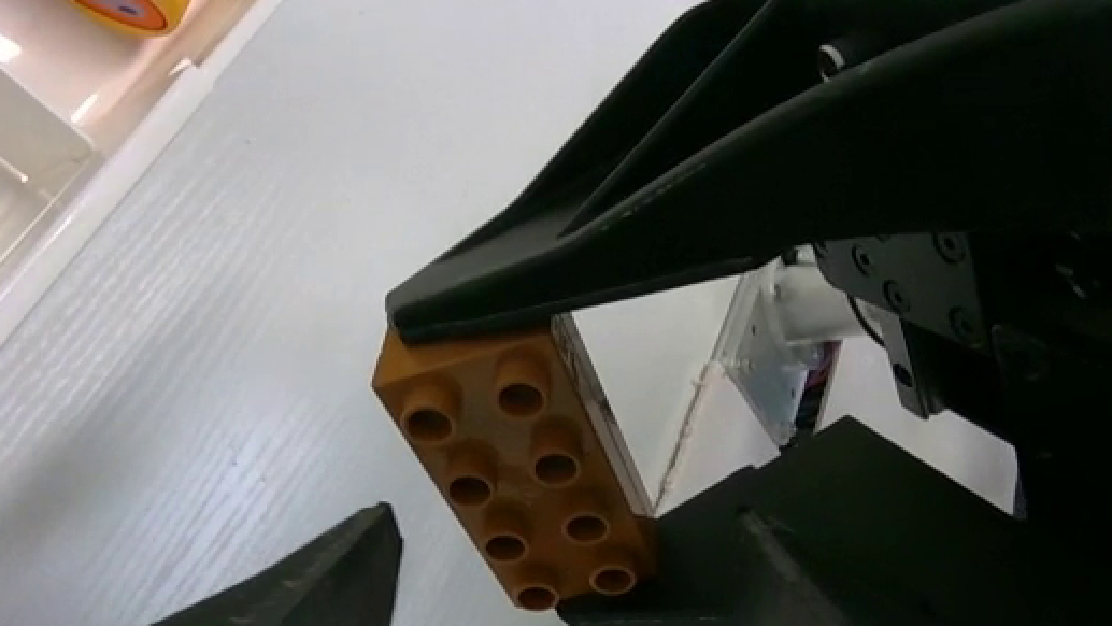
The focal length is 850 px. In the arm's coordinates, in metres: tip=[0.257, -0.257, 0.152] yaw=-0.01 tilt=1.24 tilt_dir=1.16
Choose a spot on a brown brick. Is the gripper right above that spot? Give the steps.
Brown brick: pixel (517, 463)
Where the gripper would land: (527, 529)
Offset right in the picture ≈ -0.009 m
Offset up in the picture ≈ 0.011 m
Picture right, in the arm's axes = (cos(yaw), sin(yaw)) = (cos(-0.01), sin(-0.01)) = (1.000, -0.010)
Picture up, in the arm's axes = (-sin(yaw), cos(yaw)) = (0.010, 1.000)
Move = offset right × picture right + offset up × picture up = -0.009 × (1.000, -0.010) + 0.011 × (0.010, 1.000) = (-0.009, 0.011) m
New position = tip + move = (0.257, -0.257) + (-0.009, 0.011) = (0.248, -0.246) m
Length of the move = √((-0.009)² + 0.011²) = 0.014 m
Lined up (within 0.02 m)? 0.014 < 0.02, so yes
